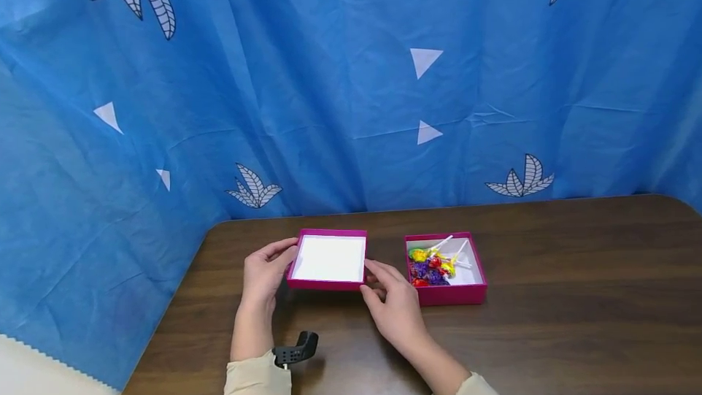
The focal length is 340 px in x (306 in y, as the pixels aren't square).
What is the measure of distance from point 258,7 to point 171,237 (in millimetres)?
453

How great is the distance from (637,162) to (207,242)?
88.2cm

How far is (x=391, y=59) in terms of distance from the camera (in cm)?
50.9

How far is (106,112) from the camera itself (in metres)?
0.48

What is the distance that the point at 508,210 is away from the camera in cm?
73.3

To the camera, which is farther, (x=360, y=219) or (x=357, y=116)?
(x=360, y=219)

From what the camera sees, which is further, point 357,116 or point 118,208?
point 357,116

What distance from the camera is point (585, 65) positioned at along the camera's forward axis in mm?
534

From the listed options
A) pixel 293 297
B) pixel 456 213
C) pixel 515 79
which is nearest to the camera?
pixel 515 79

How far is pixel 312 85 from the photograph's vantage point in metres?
0.55

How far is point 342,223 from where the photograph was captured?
0.78 m

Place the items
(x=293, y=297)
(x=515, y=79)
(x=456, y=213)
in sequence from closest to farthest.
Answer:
(x=515, y=79)
(x=293, y=297)
(x=456, y=213)

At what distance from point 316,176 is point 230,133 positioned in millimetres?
193

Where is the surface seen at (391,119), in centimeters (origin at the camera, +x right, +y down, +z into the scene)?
(7.1, -15.1, 57.5)

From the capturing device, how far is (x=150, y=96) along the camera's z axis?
1.901 ft

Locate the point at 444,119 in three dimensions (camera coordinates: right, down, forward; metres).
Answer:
(0.169, -0.156, 0.597)

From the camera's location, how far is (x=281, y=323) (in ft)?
1.91

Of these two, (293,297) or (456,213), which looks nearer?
(293,297)

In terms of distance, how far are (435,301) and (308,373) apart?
0.23 meters

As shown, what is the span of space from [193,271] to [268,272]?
26.7 centimetres

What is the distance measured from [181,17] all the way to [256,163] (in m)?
0.31

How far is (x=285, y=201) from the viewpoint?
0.76m

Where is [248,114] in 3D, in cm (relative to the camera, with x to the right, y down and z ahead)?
(-18.0, -16.2, 58.2)
